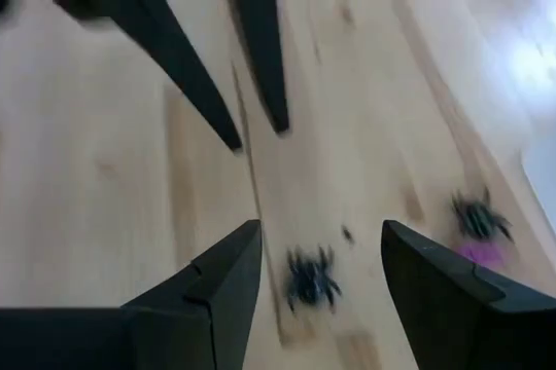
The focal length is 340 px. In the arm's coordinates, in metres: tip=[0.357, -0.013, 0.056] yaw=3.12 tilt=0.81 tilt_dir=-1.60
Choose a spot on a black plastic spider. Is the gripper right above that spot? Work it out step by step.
Black plastic spider: pixel (310, 287)
Where the gripper would land: (316, 275)
Gap right in the image ≈ -0.003 m
Gap up in the image ≈ -0.005 m
Image right, in the arm's axes = (cos(yaw), sin(yaw)) = (cos(3.12), sin(3.12)) = (-1.000, 0.022)
Image up, in the arm's axes = (-sin(yaw), cos(yaw)) = (-0.022, -1.000)
Move = gap right × image right + gap up × image up = -0.003 × (-1.000, 0.022) + (-0.005) × (-0.022, -1.000) = (0.003, 0.005) m
Goal = tip + move = (0.357, -0.013) + (0.003, 0.005) = (0.360, -0.008) m
Length of the move = √(0.003² + 0.005²) = 0.006 m
Lined up (within 0.02 m)? 0.006 < 0.02, so yes
